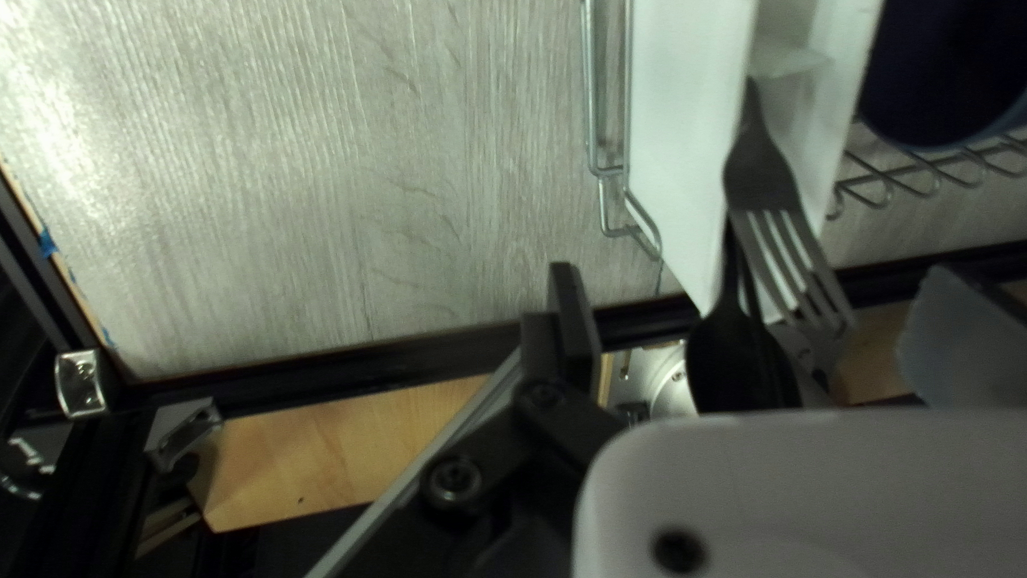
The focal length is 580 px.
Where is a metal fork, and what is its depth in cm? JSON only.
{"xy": [786, 259], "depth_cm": 16.7}
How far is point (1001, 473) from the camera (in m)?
0.075
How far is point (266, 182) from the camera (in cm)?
26.7
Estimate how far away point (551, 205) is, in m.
0.308
